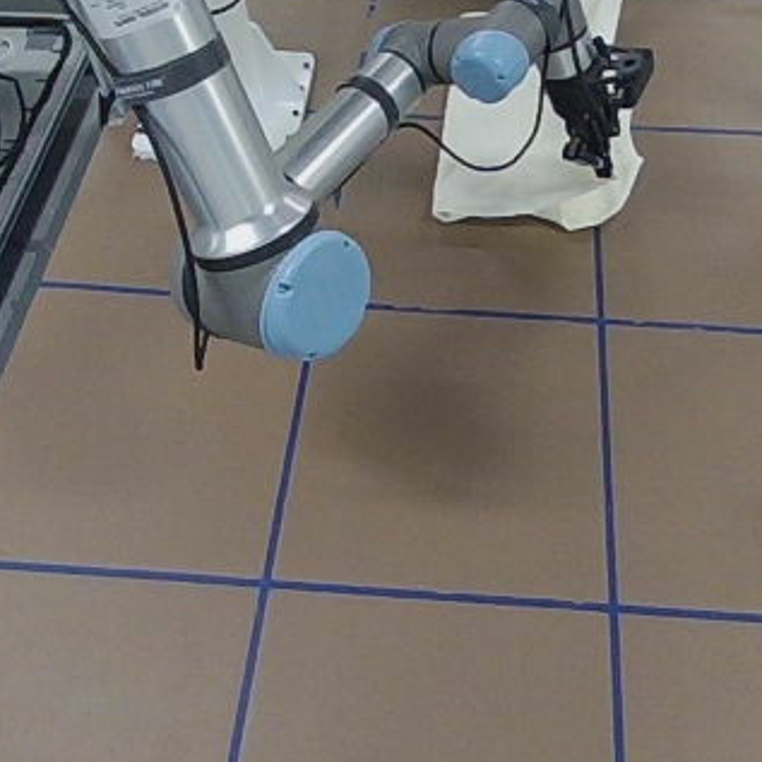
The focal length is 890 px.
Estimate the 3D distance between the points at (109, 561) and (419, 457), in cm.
38.5
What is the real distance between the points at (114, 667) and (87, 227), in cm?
66.3
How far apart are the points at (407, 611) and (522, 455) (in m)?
0.243
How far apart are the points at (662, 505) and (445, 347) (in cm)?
35.1
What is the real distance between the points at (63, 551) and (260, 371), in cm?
32.3
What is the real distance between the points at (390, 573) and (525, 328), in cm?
39.1
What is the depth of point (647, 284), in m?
1.277
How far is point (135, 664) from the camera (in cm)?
97.1
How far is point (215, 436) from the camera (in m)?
1.131
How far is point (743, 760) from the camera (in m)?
0.917
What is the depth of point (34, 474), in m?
1.102
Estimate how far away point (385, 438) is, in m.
1.129
